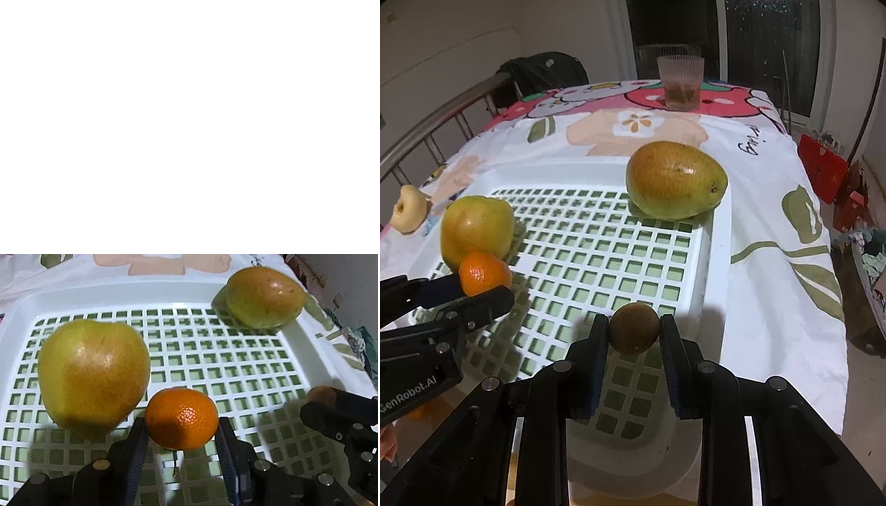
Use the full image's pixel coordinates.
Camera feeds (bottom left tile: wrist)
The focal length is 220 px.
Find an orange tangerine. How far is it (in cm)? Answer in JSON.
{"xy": [181, 419], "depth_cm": 9.8}
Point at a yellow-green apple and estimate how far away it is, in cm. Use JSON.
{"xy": [94, 376], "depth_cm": 10.3}
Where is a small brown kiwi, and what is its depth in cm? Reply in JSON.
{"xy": [321, 396], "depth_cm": 13.2}
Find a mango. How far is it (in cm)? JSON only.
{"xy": [264, 298], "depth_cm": 17.5}
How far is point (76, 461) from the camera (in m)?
0.124
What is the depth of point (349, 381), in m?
0.191
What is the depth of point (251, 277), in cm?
17.8
